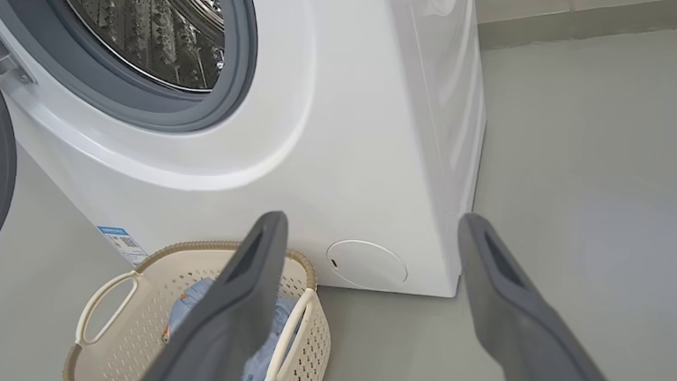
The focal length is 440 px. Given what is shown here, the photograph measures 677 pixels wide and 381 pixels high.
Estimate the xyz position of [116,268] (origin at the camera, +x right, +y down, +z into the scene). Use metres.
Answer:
(-0.401, 0.140, 0.829)

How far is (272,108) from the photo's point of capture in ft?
1.424

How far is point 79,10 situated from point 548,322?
0.629m

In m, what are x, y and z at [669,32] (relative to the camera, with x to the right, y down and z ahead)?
(0.700, -0.332, 0.860)

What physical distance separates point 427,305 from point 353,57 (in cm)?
35.4

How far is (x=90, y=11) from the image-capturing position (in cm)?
54.8

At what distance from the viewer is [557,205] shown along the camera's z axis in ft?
2.036

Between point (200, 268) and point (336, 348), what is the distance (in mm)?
211

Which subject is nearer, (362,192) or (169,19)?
(362,192)

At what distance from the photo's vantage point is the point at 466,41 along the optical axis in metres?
0.595

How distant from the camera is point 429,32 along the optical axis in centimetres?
40.5

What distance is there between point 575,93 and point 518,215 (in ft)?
1.099

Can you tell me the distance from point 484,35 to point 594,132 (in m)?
0.402

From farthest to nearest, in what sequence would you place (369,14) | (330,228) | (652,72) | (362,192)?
(652,72)
(330,228)
(362,192)
(369,14)

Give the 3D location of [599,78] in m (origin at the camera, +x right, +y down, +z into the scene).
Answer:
(0.507, -0.215, 0.810)

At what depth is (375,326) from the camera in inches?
22.53

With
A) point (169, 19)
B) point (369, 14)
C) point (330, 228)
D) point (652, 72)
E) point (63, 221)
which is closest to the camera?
point (369, 14)

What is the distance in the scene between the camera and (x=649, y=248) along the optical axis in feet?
1.728

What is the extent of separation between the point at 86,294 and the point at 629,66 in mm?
1094

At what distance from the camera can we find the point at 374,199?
0.455 m

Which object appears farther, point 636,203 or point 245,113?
point 636,203

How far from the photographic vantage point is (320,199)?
1.588 ft

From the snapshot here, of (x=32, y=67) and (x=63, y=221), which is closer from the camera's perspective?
(x=32, y=67)
